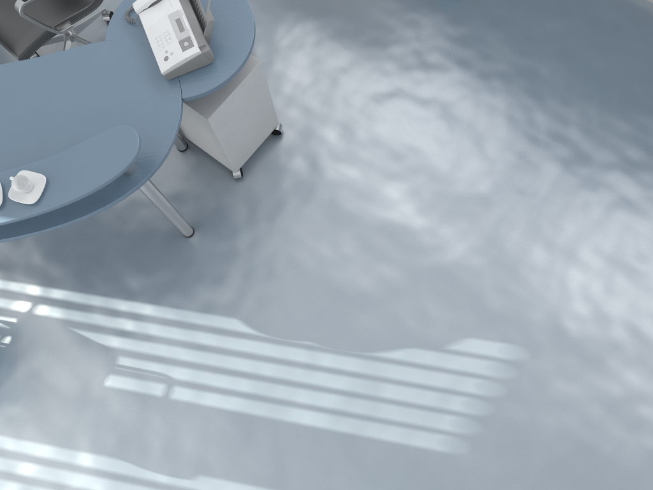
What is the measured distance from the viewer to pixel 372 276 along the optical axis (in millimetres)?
2735

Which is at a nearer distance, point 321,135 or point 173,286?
point 173,286

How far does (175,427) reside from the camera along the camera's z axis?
2583mm

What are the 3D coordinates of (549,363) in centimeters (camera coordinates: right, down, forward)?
(101, 54, 256)

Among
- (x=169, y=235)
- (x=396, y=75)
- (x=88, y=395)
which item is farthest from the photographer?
(x=396, y=75)

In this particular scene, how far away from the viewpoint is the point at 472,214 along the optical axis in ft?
9.18

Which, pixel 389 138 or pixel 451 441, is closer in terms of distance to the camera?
pixel 451 441

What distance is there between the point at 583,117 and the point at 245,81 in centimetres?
174

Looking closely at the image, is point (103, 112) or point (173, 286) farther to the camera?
point (173, 286)

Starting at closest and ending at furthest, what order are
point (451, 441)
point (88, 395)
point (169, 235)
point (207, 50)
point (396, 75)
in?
point (207, 50) < point (451, 441) < point (88, 395) < point (169, 235) < point (396, 75)

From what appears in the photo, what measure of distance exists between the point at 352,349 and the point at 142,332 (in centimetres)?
102

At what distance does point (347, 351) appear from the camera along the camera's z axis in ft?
8.65

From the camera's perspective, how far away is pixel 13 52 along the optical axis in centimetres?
274

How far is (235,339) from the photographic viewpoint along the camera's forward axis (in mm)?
2687

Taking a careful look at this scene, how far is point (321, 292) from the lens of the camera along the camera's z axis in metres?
2.73

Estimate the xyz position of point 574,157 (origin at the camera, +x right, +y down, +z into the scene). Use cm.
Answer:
(125, -44, 285)

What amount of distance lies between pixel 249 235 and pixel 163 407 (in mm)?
909

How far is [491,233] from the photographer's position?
276 cm

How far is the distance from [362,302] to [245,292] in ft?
1.88

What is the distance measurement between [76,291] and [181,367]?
67 cm

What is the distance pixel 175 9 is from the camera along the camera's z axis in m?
2.25

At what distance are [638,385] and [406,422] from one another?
104 centimetres

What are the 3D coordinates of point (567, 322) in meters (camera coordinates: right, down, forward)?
(1.11, 0.36, 2.61)
